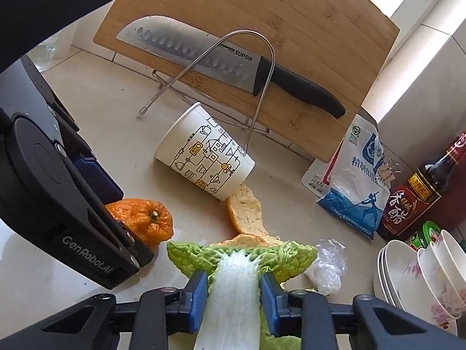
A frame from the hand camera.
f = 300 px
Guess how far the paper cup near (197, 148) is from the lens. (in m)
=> 0.265
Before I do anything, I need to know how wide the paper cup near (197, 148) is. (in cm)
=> 5.9
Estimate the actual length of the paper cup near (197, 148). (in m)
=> 0.084
